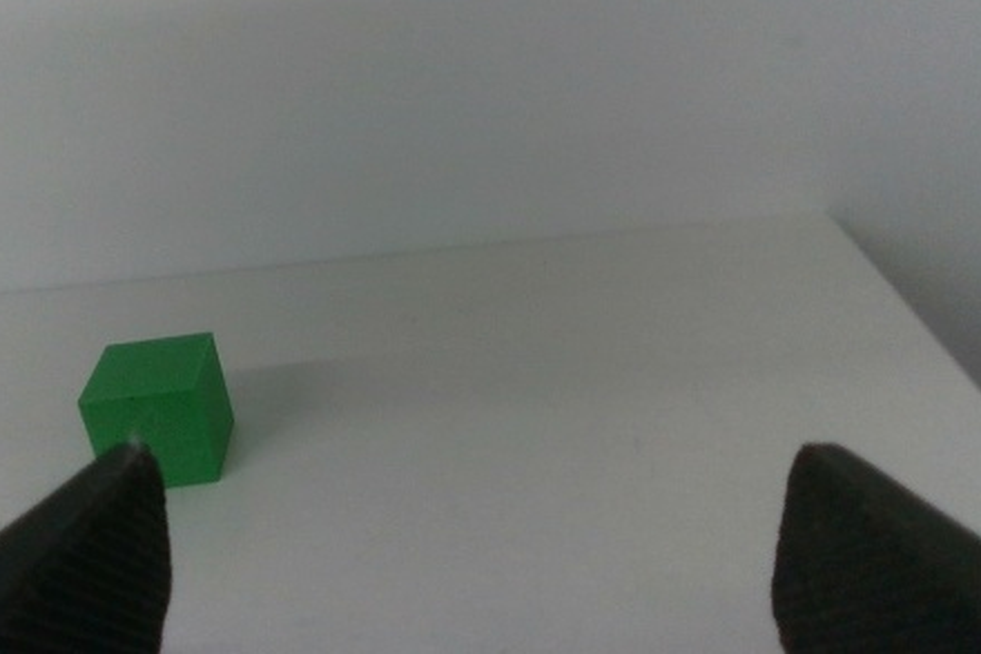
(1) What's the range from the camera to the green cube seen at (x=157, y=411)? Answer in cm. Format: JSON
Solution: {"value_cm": 43.6}
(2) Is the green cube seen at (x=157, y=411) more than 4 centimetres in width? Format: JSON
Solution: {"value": true}
